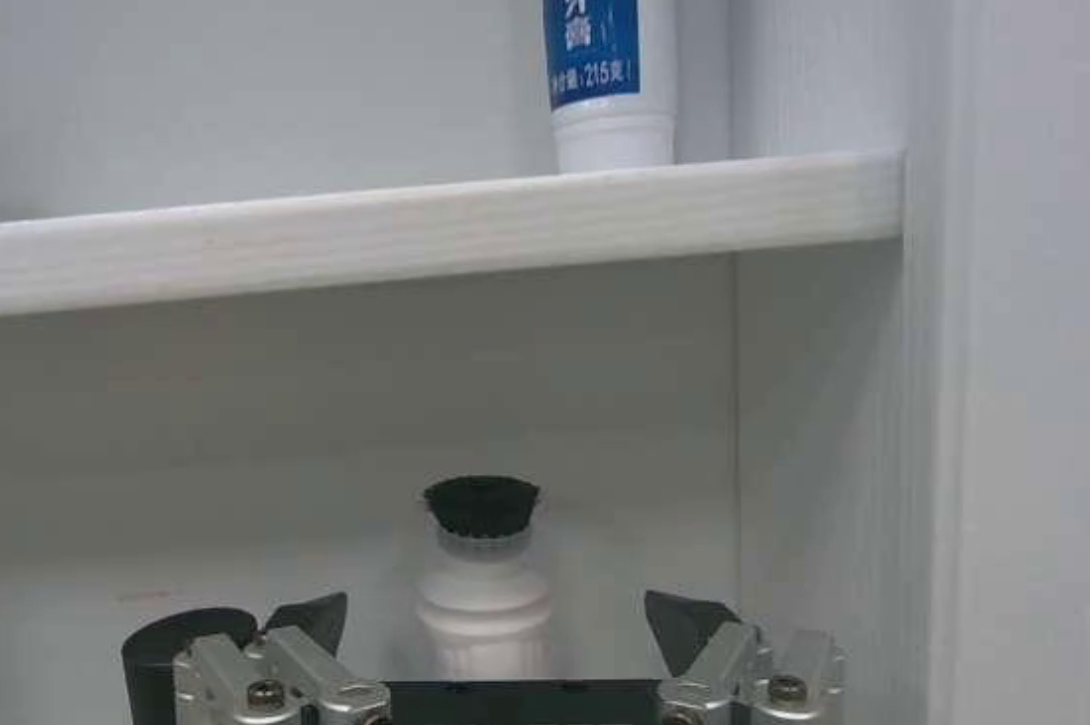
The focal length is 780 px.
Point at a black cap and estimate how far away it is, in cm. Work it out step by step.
Pixel: (476, 508)
Edges: (431, 507), (534, 507)
Span in pixels = 534 − 431 = 103 px
Actual span ≈ 2.9 cm
Depth = focal length × actual span / span in pixels = 780 × 2.9 / 103 = 22.0 cm
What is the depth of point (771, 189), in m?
0.155
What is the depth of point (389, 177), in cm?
23.6
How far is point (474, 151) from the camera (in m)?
0.234
